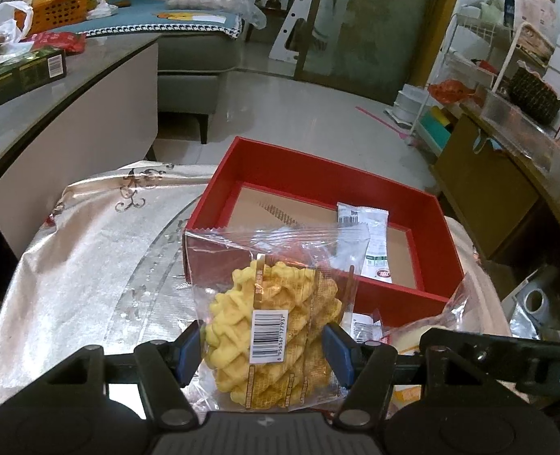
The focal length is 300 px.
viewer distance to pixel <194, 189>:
15.4 inches
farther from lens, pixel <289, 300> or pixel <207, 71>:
pixel <207, 71>
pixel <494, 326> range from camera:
13.2 inches
